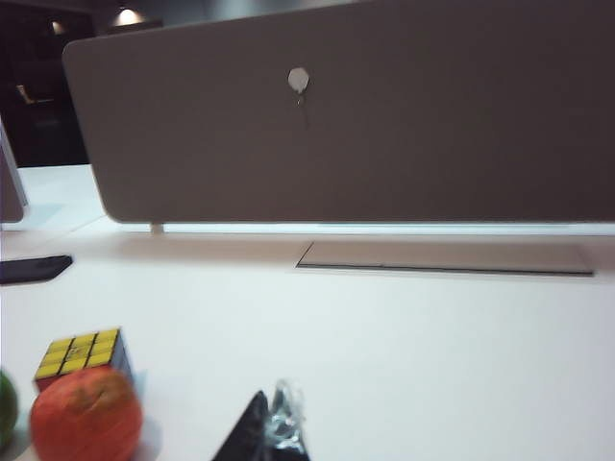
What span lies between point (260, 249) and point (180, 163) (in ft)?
0.690

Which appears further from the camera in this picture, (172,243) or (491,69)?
(172,243)

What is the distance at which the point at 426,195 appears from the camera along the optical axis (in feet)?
2.160

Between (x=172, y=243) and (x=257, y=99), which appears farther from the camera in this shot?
(x=172, y=243)

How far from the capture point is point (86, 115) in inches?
29.92

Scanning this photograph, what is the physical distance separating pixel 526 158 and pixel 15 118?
232.0 cm

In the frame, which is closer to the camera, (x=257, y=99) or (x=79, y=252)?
(x=257, y=99)

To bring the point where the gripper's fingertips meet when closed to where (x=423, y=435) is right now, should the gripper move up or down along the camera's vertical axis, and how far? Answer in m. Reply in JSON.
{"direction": "down", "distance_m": 0.114}

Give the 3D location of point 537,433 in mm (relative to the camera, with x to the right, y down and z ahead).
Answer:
(160, 145, 312)

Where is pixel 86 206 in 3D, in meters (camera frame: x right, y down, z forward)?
(-0.544, -0.053, 1.057)

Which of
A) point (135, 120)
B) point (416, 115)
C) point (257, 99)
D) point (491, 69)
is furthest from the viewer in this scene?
point (135, 120)

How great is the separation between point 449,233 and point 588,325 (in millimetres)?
271

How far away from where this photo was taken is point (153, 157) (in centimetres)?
75.7

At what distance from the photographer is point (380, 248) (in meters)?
0.651

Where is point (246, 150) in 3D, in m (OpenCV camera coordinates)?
(-0.108, -0.128, 0.707)

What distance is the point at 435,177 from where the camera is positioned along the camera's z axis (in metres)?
0.645

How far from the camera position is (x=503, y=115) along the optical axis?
0.591 m

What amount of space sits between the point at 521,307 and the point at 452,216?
220mm

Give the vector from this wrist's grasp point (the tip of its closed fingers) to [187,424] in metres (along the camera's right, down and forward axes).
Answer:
(-0.092, 0.120, 0.257)

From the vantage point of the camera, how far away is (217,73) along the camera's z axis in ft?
2.206

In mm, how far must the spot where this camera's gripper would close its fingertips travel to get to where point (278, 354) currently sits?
347

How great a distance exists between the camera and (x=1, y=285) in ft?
2.160

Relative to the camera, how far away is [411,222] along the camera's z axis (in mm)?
682

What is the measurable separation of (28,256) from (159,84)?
38.5 cm

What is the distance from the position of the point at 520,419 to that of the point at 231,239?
21.01 inches

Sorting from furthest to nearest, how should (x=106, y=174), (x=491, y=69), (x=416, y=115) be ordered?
(x=106, y=174)
(x=416, y=115)
(x=491, y=69)

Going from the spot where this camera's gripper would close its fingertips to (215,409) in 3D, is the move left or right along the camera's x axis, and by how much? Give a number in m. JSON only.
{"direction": "left", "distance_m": 0.072}
